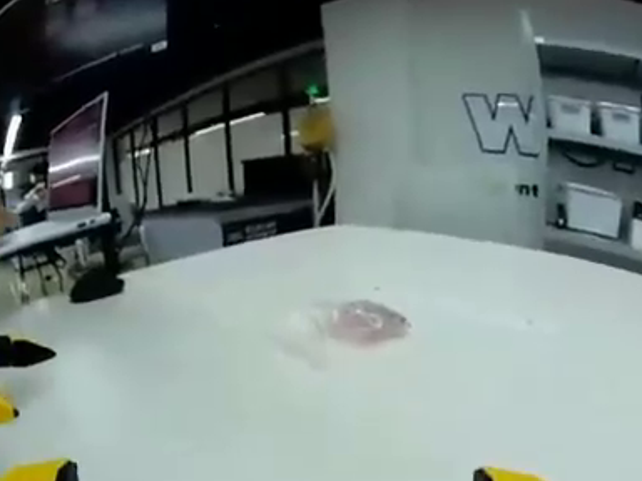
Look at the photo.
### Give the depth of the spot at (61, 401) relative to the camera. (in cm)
21.7

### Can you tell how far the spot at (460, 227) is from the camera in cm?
136.7

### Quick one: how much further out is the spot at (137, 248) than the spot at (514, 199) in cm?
158.8

